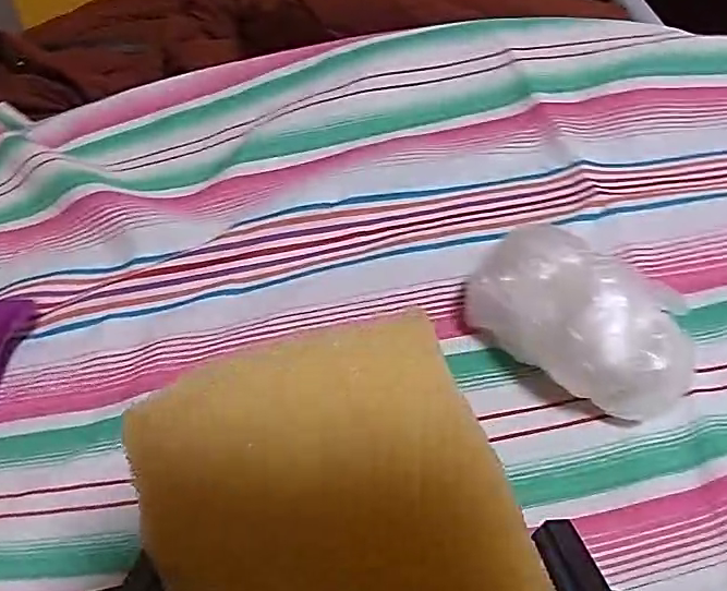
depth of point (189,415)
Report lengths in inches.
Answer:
4.0
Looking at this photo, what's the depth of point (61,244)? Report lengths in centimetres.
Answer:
27.8
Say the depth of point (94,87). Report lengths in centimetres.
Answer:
56.7
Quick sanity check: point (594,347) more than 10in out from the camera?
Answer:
no
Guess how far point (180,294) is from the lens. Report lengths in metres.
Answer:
0.252
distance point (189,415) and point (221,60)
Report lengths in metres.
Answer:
0.517
